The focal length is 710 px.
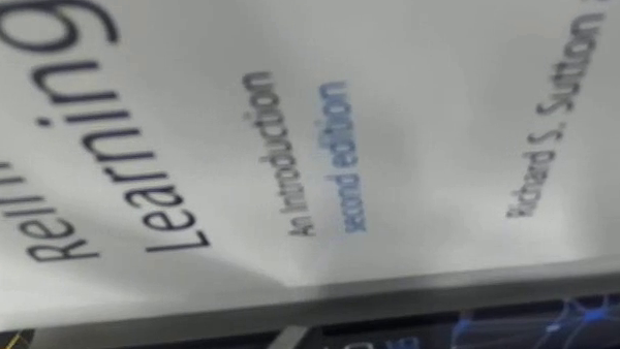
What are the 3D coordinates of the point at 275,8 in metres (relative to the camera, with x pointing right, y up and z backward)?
(-0.003, 0.017, -0.074)

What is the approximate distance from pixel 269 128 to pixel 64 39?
0.087 ft

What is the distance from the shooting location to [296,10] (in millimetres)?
74

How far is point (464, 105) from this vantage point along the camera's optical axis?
89mm

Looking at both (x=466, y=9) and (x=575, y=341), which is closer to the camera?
(x=466, y=9)

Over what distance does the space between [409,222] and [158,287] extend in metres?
0.05

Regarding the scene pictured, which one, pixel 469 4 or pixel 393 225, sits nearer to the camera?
pixel 469 4

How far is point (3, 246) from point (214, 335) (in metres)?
0.06

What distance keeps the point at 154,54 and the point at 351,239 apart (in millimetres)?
55

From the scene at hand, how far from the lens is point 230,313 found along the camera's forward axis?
15.0 centimetres

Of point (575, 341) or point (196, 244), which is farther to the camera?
point (575, 341)

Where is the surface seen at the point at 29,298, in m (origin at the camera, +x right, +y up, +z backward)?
(-0.054, -0.024, -0.138)

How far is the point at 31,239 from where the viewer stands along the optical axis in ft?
0.38

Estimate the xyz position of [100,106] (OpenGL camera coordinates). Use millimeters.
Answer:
(-25, 8, -87)

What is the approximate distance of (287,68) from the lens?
0.268 ft

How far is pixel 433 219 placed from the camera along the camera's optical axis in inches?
4.57

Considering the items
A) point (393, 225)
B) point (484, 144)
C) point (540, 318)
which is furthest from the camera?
point (540, 318)

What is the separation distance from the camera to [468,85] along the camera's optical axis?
0.281 feet

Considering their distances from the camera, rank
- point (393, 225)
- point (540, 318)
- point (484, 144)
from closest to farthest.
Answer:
1. point (484, 144)
2. point (393, 225)
3. point (540, 318)

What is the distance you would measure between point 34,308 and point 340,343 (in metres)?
0.06

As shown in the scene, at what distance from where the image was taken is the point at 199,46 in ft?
0.26

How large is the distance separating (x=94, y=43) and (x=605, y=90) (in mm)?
60

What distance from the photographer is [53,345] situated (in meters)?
0.16
